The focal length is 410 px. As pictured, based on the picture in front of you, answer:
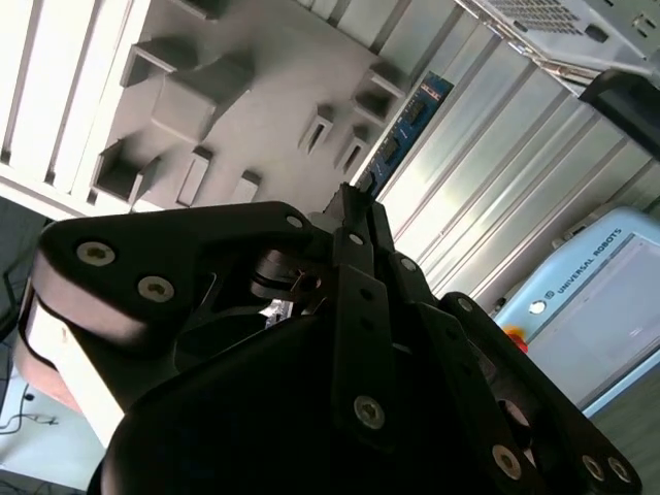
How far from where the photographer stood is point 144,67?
0.314 m

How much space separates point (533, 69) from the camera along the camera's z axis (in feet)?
1.102

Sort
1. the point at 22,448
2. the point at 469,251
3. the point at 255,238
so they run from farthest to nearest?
the point at 22,448
the point at 469,251
the point at 255,238

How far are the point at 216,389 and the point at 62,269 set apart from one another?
0.034 m

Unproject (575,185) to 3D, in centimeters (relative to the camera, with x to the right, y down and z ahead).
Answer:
(23.7, -5.7, 38.9)

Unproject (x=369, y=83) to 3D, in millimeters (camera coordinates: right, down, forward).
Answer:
(32, -128, 322)

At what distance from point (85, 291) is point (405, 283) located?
8.2 cm

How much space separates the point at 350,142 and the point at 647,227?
0.280 meters

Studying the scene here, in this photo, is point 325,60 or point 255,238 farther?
point 325,60

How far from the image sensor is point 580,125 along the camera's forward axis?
1.180 ft

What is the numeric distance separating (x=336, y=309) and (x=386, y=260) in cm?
4.8

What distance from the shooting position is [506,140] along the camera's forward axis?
366mm

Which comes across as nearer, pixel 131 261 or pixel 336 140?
pixel 131 261

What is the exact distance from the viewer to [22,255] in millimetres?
1383

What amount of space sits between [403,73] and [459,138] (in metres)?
0.078

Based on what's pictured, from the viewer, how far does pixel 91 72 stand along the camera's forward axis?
335mm

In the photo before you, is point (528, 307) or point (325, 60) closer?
point (325, 60)

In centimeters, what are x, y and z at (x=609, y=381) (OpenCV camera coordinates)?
(34.9, 17.0, 50.2)

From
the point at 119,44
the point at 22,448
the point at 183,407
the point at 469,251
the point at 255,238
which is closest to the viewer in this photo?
the point at 183,407

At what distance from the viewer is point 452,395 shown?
0.257 feet

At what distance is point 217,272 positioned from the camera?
0.100m

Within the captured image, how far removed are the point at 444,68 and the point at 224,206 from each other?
0.959 feet

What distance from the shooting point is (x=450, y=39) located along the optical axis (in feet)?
1.066
